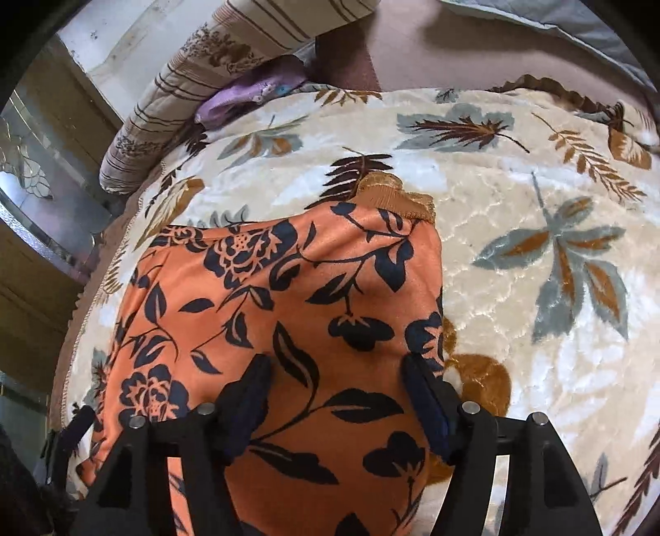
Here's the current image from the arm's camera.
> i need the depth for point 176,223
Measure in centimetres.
The camera is 28.7 centimetres from point 176,223.
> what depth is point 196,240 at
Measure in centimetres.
Approximately 17.9 centimetres.
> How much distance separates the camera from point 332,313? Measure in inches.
Somewhere near 4.6 inches.
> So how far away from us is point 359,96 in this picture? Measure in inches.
Around 11.9 inches.
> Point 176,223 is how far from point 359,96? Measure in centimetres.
Just about 32.5 centimetres.
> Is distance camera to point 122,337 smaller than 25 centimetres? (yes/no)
yes
